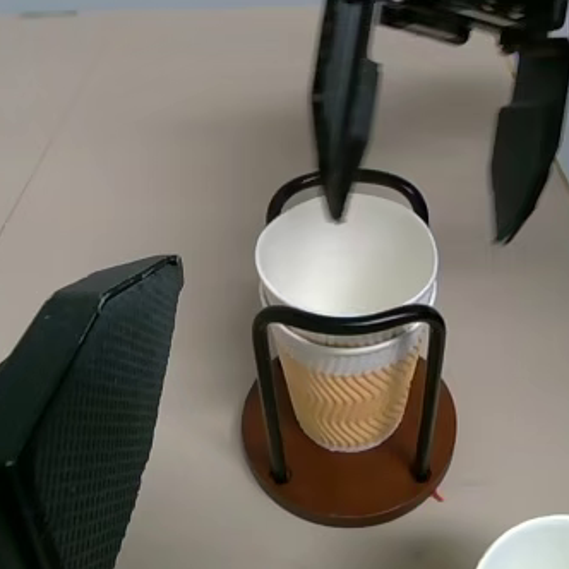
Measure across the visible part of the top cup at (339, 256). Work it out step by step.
Actual size ≈ 7.1 cm
Edge pixels: (256, 264), (433, 249)
Size in pixels = √((433 - 256)² + (264 - 249)²) = 178 px
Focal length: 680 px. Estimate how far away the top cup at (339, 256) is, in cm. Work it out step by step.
Depth = focal length · actual size / size in pixels = 680 · 7.1 / 178 = 27.1 cm
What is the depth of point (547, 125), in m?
0.234
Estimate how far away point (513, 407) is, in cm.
33.8
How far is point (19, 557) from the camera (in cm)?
6.1
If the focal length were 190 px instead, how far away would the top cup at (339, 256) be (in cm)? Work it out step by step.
Depth = focal length · actual size / size in pixels = 190 · 7.1 / 178 = 7.6 cm
